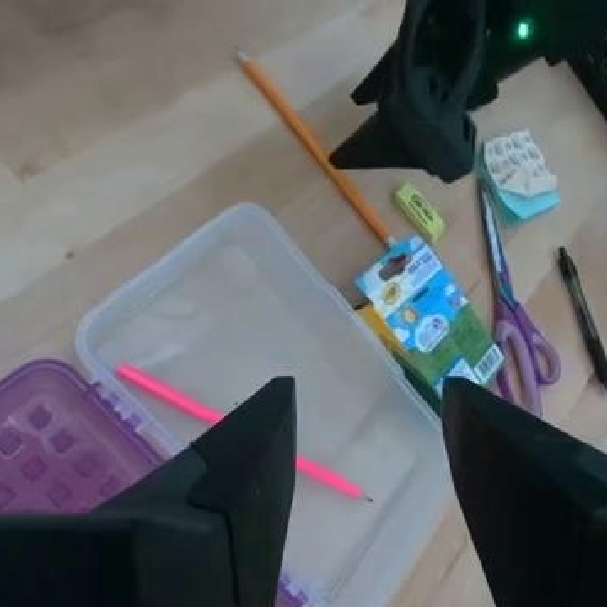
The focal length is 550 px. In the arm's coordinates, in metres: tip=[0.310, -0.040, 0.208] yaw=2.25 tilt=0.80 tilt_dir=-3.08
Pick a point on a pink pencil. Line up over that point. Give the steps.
Pink pencil: at (137, 378)
Going straight down, the gripper lands at: (150, 437)
Gap right in the image ≈ -0.003 m
Gap up in the image ≈ 0.032 m
Image right, in the arm's axes = (cos(yaw), sin(yaw)) = (cos(2.25), sin(2.25)) = (-0.628, 0.778)
Image up, in the arm's axes = (-sin(yaw), cos(yaw)) = (-0.778, -0.628)
Move = gap right · image right + gap up · image up = -0.003 · (-0.628, 0.778) + 0.032 · (-0.778, -0.628) = (-0.023, -0.022) m
Target = tip + move = (0.310, -0.040) + (-0.023, -0.022) = (0.287, -0.062) m
Length of the move = √((-0.023)² + (-0.022)²) = 0.032 m
Already lined up (within 0.02 m)? 0.032 ≥ 0.02, so no
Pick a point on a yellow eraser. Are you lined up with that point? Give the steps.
Yellow eraser: at (422, 213)
Going straight down, the gripper lands at: (150, 437)
Gap right in the image ≈ 0.195 m
Gap up in the image ≈ 0.172 m
Image right, in the arm's axes = (cos(yaw), sin(yaw)) = (cos(2.25), sin(2.25)) = (-0.628, 0.778)
Image up, in the arm's axes = (-sin(yaw), cos(yaw)) = (-0.778, -0.628)
Move = gap right · image right + gap up · image up = 0.195 · (-0.628, 0.778) + 0.172 · (-0.778, -0.628) = (-0.256, 0.044) m
Target = tip + move = (0.310, -0.040) + (-0.256, 0.044) = (0.054, 0.004) m
Length of the move = √((-0.256)² + 0.044²) = 0.260 m
Lined up (within 0.02 m)? 0.260 ≥ 0.02, so no
